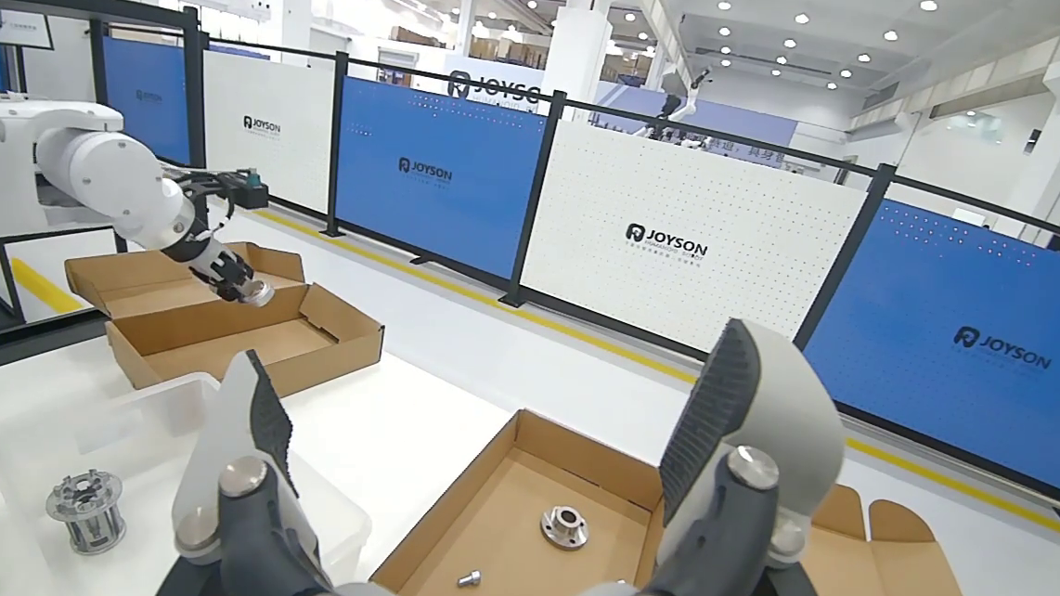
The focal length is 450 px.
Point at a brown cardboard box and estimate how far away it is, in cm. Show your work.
Position in the image: (166, 330)
Endpoints: (103, 310), (381, 326)
Size in the image = sqrt((381 - 103)^2 + (326 - 310)^2) = 278 px
Physical size: about 44.2 cm
Depth = focal length * physical size / size in the image = 450 * 44.2 / 278 = 71.5 cm
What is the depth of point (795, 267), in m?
1.297
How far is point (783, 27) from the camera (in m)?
4.770
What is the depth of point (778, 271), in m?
1.320
